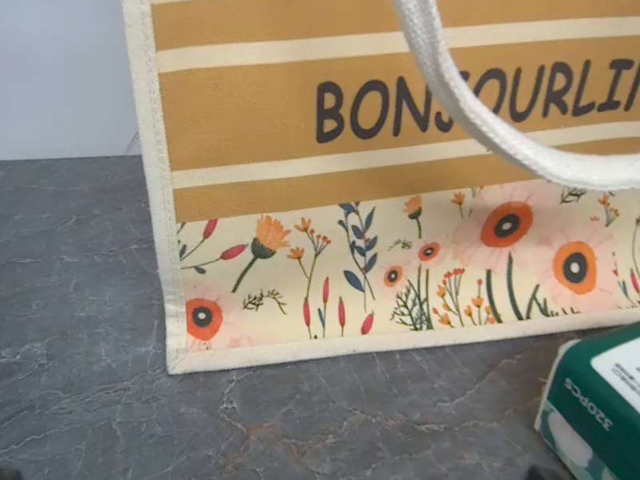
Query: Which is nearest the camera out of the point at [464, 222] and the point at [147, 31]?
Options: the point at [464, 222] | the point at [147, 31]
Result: the point at [147, 31]
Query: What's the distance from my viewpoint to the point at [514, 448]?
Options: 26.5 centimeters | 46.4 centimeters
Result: 26.5 centimeters
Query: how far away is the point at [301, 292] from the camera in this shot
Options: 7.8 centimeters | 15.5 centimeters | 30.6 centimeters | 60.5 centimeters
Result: 30.6 centimeters
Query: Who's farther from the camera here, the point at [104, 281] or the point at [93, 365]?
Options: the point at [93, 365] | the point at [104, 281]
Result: the point at [104, 281]
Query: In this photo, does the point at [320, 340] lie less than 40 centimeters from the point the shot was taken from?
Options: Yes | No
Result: Yes
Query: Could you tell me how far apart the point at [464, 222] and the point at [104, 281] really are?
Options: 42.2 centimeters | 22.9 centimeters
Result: 22.9 centimeters
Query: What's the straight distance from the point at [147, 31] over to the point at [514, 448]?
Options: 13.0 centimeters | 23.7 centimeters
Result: 23.7 centimeters
